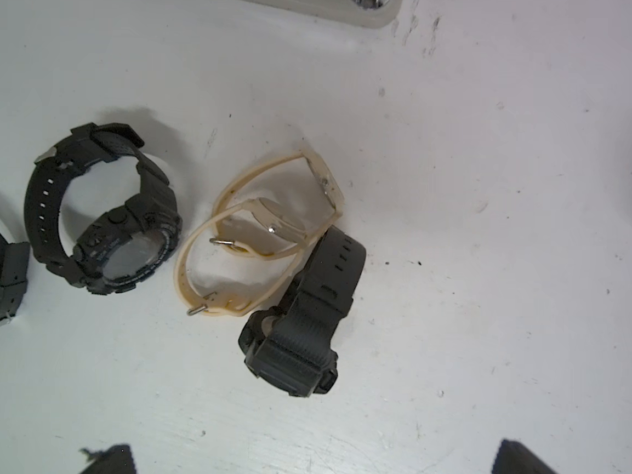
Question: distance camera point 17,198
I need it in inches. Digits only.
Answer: 8.6

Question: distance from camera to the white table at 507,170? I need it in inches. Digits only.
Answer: 9.2

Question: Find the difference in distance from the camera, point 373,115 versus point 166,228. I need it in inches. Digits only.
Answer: 1.6

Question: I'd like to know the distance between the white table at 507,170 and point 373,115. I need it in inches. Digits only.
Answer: 3.6

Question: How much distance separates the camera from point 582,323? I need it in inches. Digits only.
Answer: 9.1

